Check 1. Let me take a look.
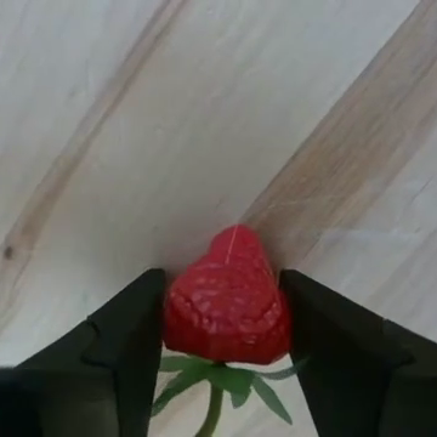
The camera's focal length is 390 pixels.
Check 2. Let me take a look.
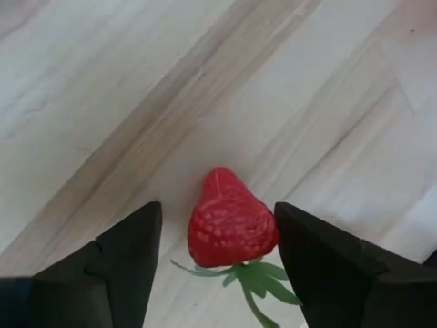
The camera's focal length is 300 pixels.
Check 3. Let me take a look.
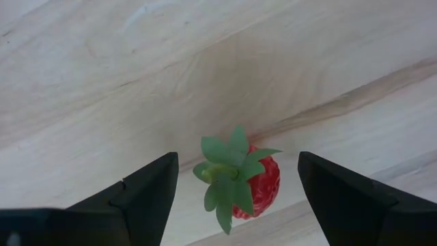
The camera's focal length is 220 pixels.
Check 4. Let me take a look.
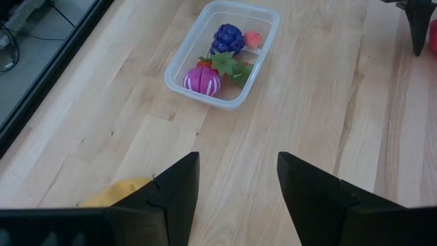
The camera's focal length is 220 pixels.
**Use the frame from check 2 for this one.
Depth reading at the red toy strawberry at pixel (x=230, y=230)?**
Around 3.6 inches.

